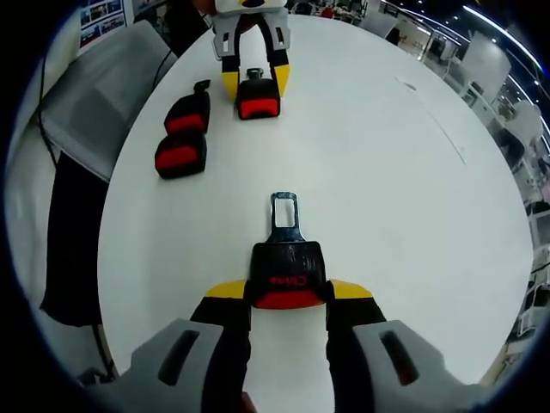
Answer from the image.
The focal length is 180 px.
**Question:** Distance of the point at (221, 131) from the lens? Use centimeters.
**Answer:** About 19.7 centimeters from the camera.

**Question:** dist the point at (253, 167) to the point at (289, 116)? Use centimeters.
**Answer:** 9.5 centimeters or so.

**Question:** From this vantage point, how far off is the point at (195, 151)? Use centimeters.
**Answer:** The point at (195, 151) sits about 14.8 centimeters away.

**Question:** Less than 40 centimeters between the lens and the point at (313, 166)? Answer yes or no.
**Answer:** yes

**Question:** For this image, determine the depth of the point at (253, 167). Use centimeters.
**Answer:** It's about 17.6 centimeters away.

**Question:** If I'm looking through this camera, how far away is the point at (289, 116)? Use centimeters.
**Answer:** Its depth is about 21.6 centimeters.

